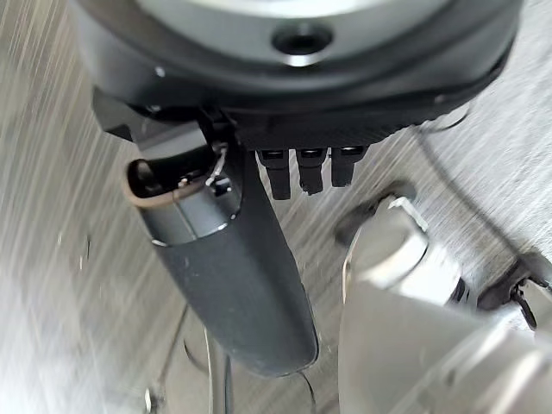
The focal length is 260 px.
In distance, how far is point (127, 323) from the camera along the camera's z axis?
2.721 feet

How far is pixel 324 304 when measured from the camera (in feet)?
2.056

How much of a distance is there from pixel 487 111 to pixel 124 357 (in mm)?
1175

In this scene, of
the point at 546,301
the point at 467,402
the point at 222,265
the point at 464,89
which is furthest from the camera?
the point at 546,301

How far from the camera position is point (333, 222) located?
582 mm

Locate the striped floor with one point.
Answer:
(52, 172)

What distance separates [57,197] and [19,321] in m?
0.563

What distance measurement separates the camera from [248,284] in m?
0.072

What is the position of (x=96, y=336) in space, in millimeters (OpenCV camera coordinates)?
(-604, 405, 875)

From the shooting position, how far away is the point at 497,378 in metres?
0.122

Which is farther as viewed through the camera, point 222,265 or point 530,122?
point 530,122

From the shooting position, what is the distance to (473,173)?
50.8 cm

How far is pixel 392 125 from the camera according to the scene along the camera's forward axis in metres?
0.060

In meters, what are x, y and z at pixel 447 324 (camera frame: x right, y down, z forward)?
(0.108, 0.068, 0.163)

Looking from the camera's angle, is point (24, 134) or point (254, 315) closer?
point (254, 315)

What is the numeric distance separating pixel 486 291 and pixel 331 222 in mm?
347

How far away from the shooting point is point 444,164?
0.514 m

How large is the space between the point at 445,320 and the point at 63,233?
1.009 metres
